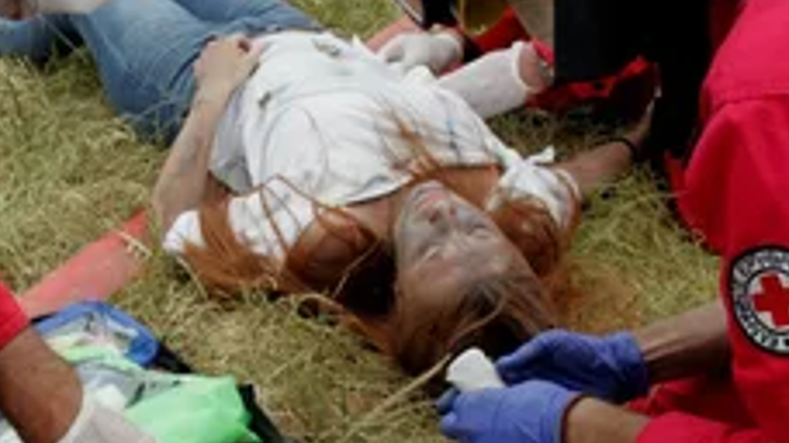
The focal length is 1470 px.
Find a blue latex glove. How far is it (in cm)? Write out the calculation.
Position in the image: (579, 365)
Endpoints: (500, 358), (648, 375)
Span in pixels = √((648 − 500)² + (375 − 358)²) = 149 px
Physical span ≈ 13.6 cm
Distance from the camera = focal length × physical span ÷ span in pixels = 1470 × 13.6 ÷ 149 = 134.2 cm
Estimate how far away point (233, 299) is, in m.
1.588
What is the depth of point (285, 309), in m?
1.547
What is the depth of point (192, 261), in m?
1.605
